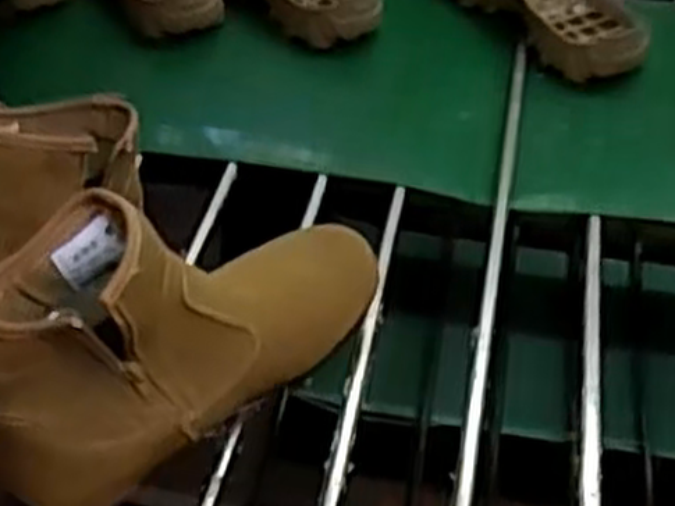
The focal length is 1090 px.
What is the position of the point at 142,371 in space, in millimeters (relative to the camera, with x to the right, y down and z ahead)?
(-100, 61, 557)

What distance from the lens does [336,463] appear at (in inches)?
24.65

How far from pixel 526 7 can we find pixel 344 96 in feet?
0.620

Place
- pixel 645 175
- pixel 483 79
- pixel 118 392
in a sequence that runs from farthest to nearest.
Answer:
pixel 483 79 > pixel 645 175 > pixel 118 392

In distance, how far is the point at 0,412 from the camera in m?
0.521

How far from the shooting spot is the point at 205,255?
0.772 meters

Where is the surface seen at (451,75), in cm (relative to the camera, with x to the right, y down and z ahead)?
(9.8, -15.3, 95.3)

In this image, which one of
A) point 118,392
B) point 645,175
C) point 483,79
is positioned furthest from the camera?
point 483,79

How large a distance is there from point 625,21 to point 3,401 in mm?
666

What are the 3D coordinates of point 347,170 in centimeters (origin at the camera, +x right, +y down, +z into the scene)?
(0.7, -6.3, 83.6)

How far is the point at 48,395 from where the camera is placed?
0.527 meters

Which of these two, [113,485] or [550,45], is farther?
[550,45]

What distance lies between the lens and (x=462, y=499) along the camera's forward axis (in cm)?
60.8

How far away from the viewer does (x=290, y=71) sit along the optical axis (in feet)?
3.140

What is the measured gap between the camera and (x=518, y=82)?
93.8cm

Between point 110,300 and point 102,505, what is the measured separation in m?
0.128

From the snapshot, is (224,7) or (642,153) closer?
(642,153)

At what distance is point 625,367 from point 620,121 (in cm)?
29.5

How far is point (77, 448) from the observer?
1.790 feet

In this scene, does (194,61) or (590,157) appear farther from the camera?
(194,61)

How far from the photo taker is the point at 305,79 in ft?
3.123

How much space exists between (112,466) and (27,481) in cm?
4.3

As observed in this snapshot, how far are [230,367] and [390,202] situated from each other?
0.839ft
